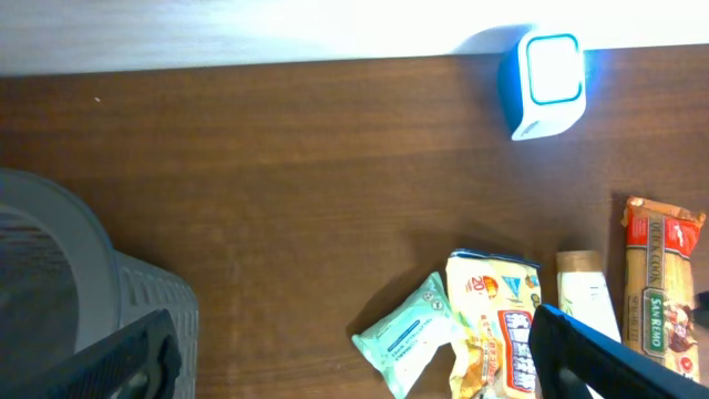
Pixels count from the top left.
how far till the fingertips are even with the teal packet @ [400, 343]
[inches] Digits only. 9.0
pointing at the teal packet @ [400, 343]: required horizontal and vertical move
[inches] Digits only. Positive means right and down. (2.0, 10.1)
